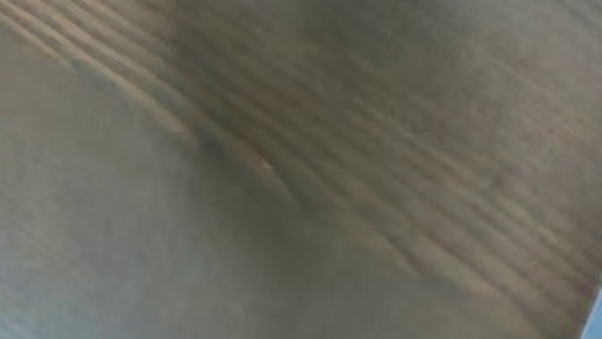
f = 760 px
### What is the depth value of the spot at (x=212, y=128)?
approximately 15.8 inches

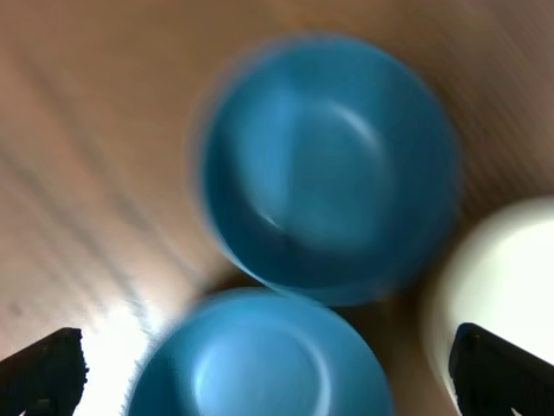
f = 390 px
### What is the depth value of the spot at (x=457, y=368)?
approximately 3.7 inches

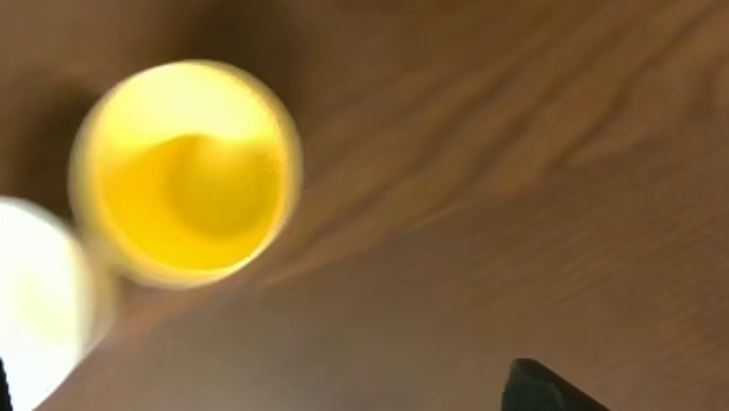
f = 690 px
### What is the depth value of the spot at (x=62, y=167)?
approximately 12.0 inches

